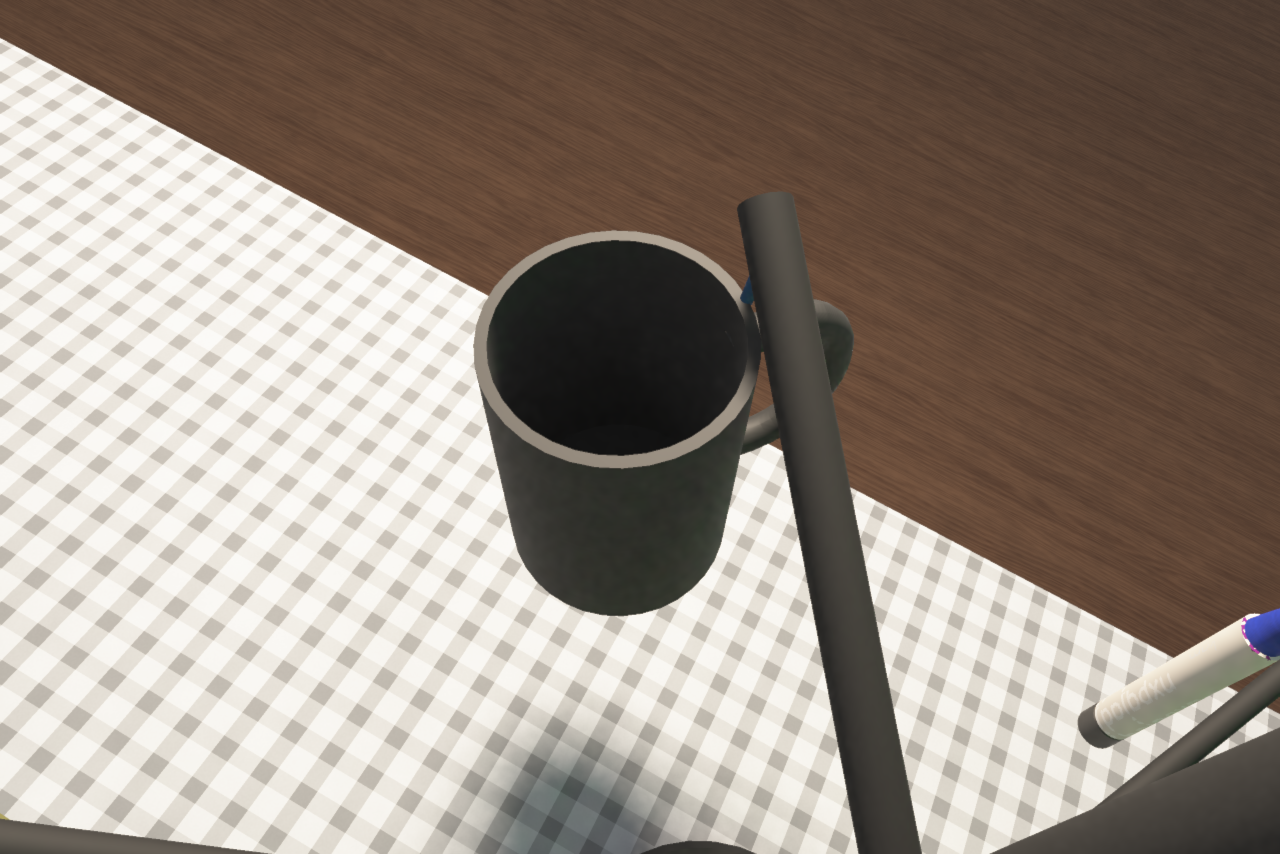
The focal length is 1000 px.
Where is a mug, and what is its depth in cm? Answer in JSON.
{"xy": [624, 387], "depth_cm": 30.3}
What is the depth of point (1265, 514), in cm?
167.5
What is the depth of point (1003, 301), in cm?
184.1
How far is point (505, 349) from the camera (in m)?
0.251
